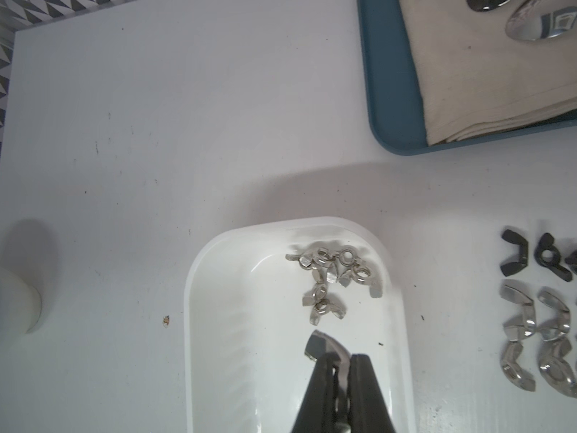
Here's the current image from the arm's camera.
For this photo, is the spot at pixel 43,393 or the spot at pixel 197,206 closer to the camera?

The spot at pixel 197,206 is nearer.

Straight-line distance, the spot at pixel 66,226 to the spot at pixel 139,155? Use cm.

Around 13.2 centimetres, point to point.

Compare the depth of the spot at pixel 66,226 and the spot at pixel 364,383; which is closer to the camera?

That's the spot at pixel 364,383.

